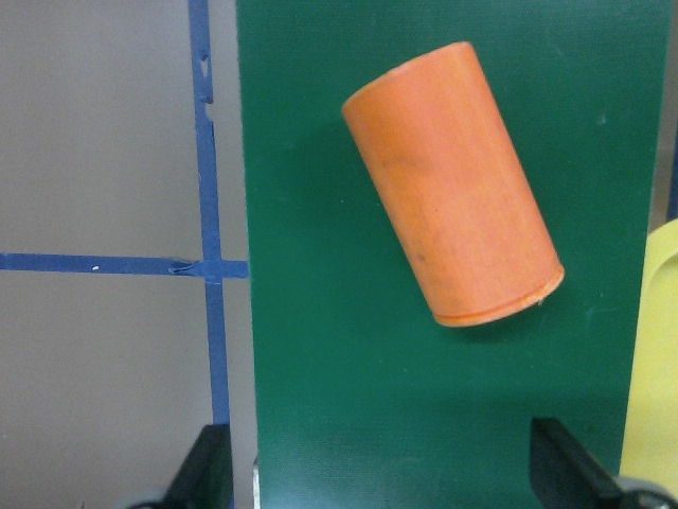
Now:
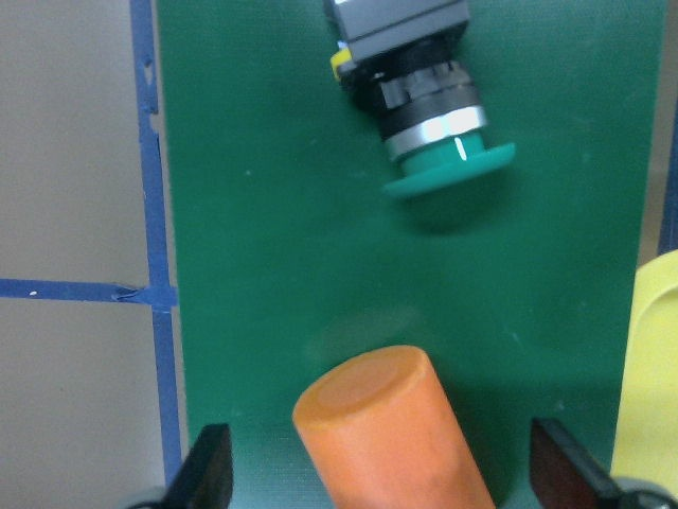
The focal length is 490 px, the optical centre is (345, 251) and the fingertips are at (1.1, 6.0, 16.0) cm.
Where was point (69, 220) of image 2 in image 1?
[130, 200]
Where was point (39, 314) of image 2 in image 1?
[100, 287]
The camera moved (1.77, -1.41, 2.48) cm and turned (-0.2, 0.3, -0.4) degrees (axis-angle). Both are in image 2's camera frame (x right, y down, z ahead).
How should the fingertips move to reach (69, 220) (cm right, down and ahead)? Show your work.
Match in image 1: (130, 200)
Lens distortion: small
Corrected for the turn = (130, 200) rotated by (0.2, -0.3, 0.4) degrees = (127, 197)
Parallax in x = 127 − 69 = 58 px
Pixels from centre = 127 − 345 = -218 px
Depth = (focal length × move right − pixels from centre × move ahead) ÷ parallax = (490 × 1.77 − (-218) × 2.48) ÷ 58 = (867.3 − (-540.64)) ÷ 58 = 1407.94 ÷ 58 = 24.3 cm
Right of the camera = (x − centre x) × depth ÷ focal length = (69 − 345) × 24.3 ÷ 490 = -13.7 cm
Down from the camera = (y − centre y) × depth ÷ focal length = (220 − 251) × 24.3 ÷ 490 = -1.5 cm
Offset = (right, down, depth) − fingertips = (-13.7, -1.5, 24.3) − (1.1, 6.0, 16.0) = (-14.8, -7.5, 8.3) cm
Between the fingers? no
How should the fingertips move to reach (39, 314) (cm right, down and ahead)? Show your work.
Match in image 1: (100, 287)
Lens distortion: small
Corrected for the turn = (100, 287) rotated by (0.2, -0.3, 0.4) degrees = (97, 284)
Parallax in x = 97 − 39 = 58 px
Pixels from centre = 97 − 345 = -248 px
Depth = (focal length × move right − pixels from centre × move ahead) ÷ parallax = (490 × 1.77 − (-248) × 2.48) ÷ 58 = (867.3 − (-615.04)) ÷ 58 = 1482.34 ÷ 58 = 25.6 cm
Right of the camera = (x − centre x) × depth ÷ focal length = (39 − 345) × 25.6 ÷ 490 = -16.0 cm
Down from the camera = (y − centre y) × depth ÷ focal length = (314 − 251) × 25.6 ÷ 490 = 3.3 cm
Offset = (right, down, depth) − fingertips = (-16.0, 3.3, 25.6) − (1.1, 6.0, 16.0) = (-17.1, -2.7, 9.6) cm
Between the fingers? no
